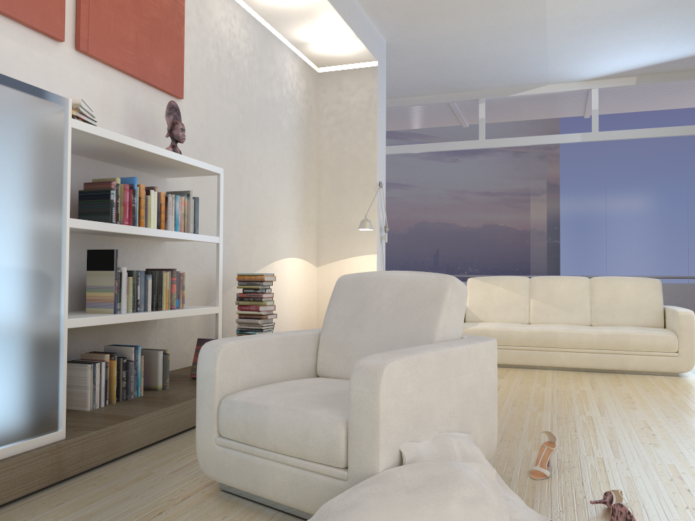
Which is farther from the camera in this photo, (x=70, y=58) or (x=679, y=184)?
(x=679, y=184)

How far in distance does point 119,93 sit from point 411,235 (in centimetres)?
1055

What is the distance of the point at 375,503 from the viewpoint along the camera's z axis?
169cm

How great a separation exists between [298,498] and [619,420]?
230 centimetres

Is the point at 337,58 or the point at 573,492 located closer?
the point at 573,492

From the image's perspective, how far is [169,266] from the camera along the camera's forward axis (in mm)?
4236

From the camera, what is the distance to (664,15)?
627 centimetres

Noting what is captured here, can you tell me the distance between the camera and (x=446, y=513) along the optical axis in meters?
1.71

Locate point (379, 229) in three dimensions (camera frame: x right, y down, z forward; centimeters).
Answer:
(35, -34, 670)

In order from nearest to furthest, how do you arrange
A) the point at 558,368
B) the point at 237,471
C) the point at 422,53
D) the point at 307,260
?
the point at 237,471 < the point at 558,368 < the point at 307,260 < the point at 422,53

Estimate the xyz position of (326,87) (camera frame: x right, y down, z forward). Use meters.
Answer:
(-0.24, -1.98, 6.87)

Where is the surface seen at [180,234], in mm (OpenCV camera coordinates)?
(-996, -156, 3584)

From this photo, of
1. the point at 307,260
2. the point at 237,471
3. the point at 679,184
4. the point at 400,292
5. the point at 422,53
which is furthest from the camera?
the point at 679,184

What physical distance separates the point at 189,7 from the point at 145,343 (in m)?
2.49

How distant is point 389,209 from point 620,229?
6195mm

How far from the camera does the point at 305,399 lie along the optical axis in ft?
7.11

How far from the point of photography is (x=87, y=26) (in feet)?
11.3

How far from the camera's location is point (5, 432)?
2.19 metres

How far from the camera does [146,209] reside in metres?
3.41

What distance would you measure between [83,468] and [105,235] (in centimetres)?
149

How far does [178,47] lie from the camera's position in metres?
4.29

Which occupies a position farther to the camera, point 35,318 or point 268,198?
point 268,198

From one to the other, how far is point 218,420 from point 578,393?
300 cm
